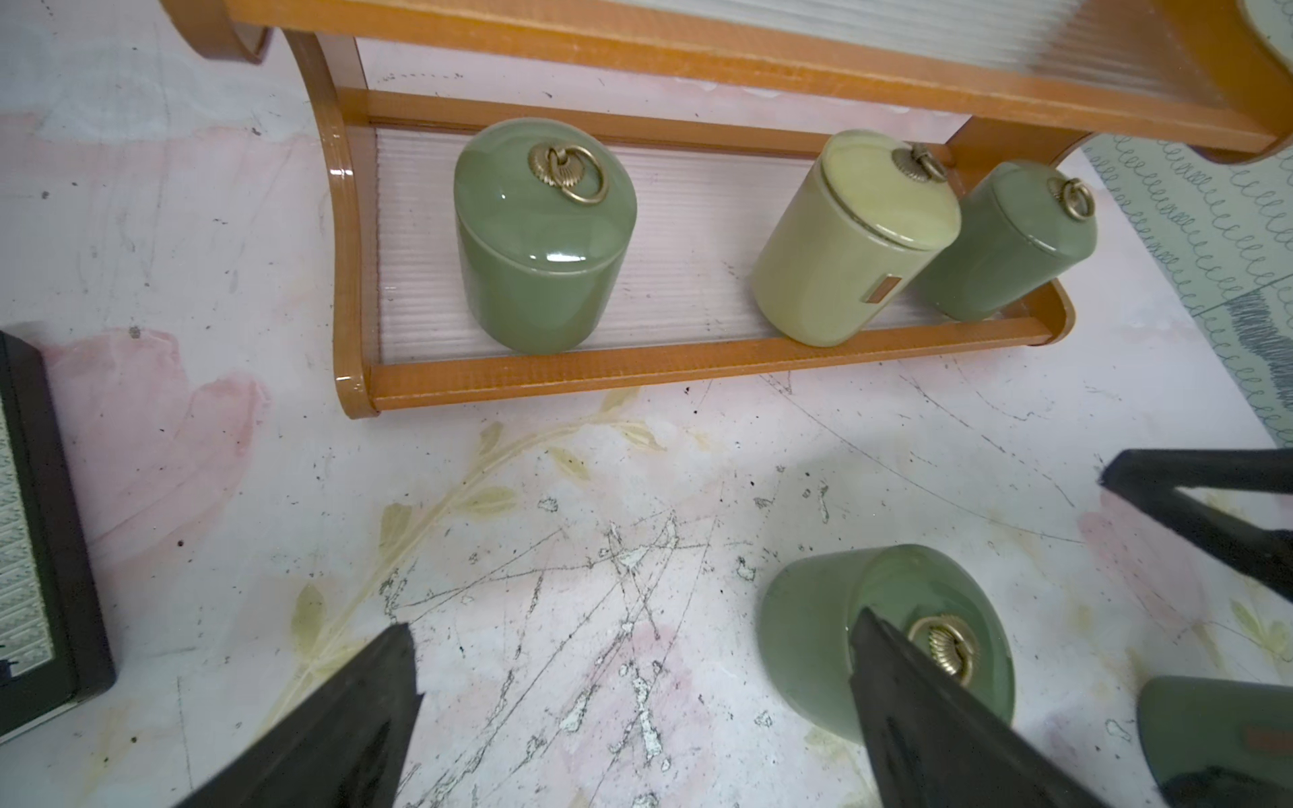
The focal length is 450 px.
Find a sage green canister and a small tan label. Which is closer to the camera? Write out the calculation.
Sage green canister: at (545, 200), depth: about 17.2 cm
Small tan label: at (891, 281), depth: about 23.4 cm
Compare the depths: 17.2 < 23.4
Closer: sage green canister
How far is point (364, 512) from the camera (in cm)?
21.0
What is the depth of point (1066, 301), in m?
0.346
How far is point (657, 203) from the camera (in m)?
0.321
